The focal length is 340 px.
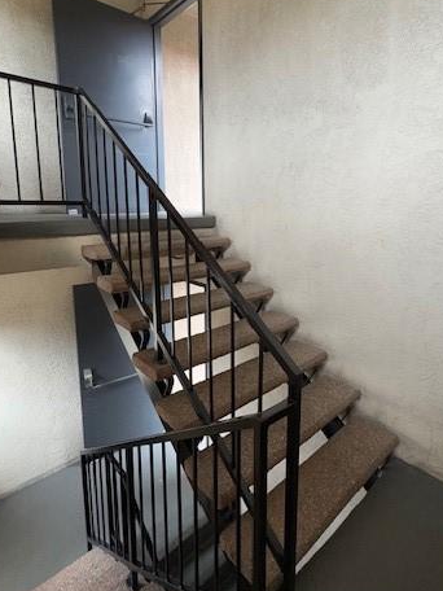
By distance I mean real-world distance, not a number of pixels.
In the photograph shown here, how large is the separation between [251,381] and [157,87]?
3.00 m

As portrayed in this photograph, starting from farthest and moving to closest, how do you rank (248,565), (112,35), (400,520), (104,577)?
(112,35) > (104,577) > (400,520) > (248,565)

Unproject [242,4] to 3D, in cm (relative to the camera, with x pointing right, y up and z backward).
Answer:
(16, 212, -216)

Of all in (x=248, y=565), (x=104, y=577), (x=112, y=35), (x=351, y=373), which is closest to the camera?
(x=248, y=565)

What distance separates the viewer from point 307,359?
2.03 meters

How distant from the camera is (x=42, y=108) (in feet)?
9.59

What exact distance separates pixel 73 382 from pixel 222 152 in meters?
2.68

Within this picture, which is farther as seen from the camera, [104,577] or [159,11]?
[159,11]

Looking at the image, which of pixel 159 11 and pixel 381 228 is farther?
pixel 159 11

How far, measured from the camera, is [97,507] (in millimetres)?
2675

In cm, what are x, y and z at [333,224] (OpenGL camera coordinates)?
(69, 44, -194)

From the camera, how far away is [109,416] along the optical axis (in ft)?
12.2

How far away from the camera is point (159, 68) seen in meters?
3.20

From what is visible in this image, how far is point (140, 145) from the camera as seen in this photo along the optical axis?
3243mm

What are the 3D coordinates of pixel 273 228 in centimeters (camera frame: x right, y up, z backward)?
(38, 49, -231)

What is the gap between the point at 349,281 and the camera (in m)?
1.92

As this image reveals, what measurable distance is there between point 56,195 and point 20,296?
962mm

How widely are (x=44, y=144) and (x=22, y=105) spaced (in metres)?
0.34

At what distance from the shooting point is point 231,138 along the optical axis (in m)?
2.49

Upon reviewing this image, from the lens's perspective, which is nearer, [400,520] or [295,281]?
[400,520]

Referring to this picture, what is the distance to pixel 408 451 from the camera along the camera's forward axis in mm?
1813

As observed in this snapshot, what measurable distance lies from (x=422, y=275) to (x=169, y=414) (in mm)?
1394

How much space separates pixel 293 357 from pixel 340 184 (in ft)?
3.48
